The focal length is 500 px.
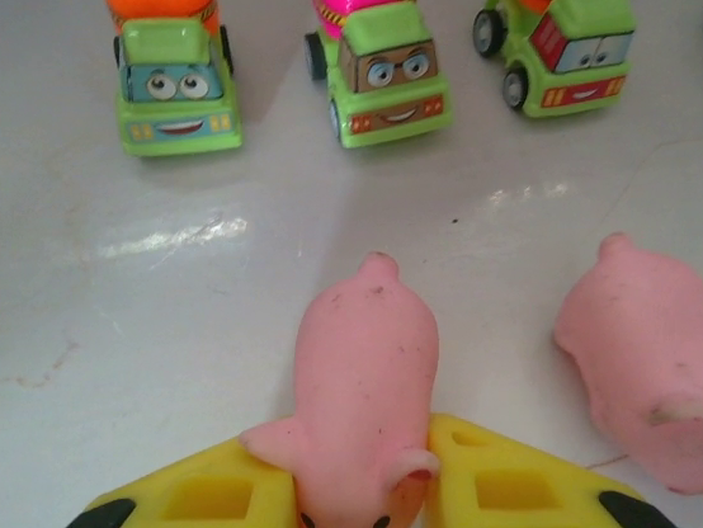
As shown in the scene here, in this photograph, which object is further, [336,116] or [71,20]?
[71,20]

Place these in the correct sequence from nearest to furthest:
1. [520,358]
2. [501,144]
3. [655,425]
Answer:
[655,425] < [520,358] < [501,144]

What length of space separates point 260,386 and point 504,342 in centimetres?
5.5

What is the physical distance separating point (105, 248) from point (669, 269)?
124mm

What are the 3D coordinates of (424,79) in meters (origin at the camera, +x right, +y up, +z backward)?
(0.018, 0.045, -0.121)

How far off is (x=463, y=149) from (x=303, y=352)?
0.269 feet

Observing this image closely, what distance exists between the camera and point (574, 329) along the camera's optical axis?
103mm

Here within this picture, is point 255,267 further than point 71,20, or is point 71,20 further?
point 71,20

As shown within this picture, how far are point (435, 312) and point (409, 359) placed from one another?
38 mm

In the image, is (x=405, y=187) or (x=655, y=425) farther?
(x=405, y=187)

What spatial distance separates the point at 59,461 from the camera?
0.10 meters

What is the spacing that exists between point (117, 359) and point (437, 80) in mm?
99

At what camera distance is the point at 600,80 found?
0.13 m

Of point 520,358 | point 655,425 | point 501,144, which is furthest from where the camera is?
point 501,144

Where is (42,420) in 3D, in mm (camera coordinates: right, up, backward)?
(-64, -32, -103)

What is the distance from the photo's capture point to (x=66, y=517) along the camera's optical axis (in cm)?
9.6

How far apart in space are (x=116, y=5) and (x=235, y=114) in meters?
0.04

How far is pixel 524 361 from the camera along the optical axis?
112 mm

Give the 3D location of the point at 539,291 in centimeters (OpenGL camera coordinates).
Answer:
(4.5, -0.7, -11.9)

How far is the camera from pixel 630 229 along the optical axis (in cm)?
12.8

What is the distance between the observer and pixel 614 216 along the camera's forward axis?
0.13 metres

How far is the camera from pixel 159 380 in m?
0.11

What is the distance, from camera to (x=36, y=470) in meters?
0.10
